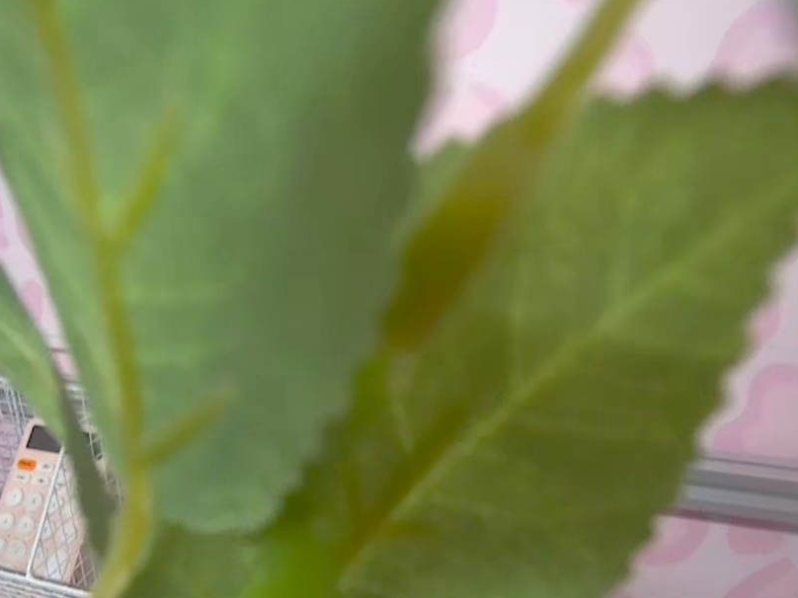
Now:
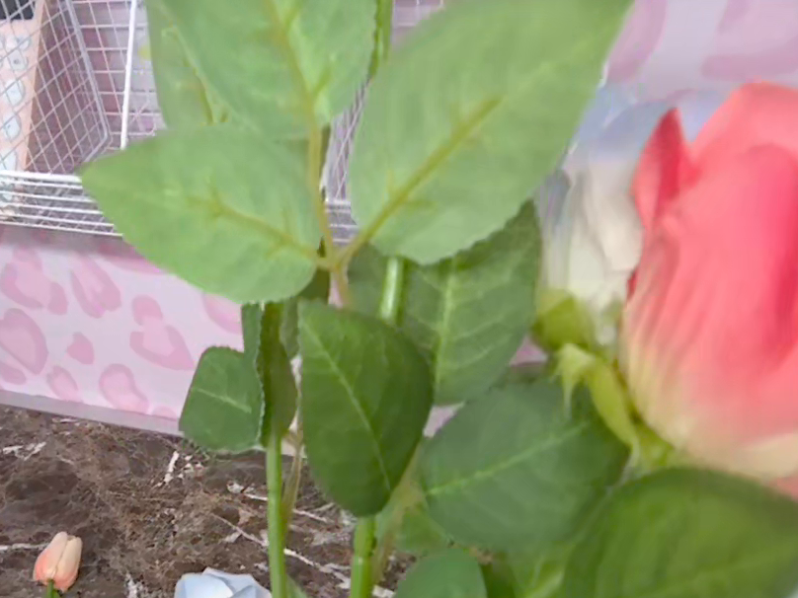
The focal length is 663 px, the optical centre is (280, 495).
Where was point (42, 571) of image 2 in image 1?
out of view
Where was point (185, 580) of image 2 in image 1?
out of view
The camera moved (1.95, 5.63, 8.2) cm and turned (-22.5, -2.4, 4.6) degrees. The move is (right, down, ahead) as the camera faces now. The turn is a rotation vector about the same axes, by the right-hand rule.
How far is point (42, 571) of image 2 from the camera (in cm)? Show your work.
Same point in image 1: out of view, so can't triangulate
Depth by eye ~ 54.3 cm
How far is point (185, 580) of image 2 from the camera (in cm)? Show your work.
Same point in image 1: out of view, so can't triangulate
Depth by eye ~ 46.2 cm
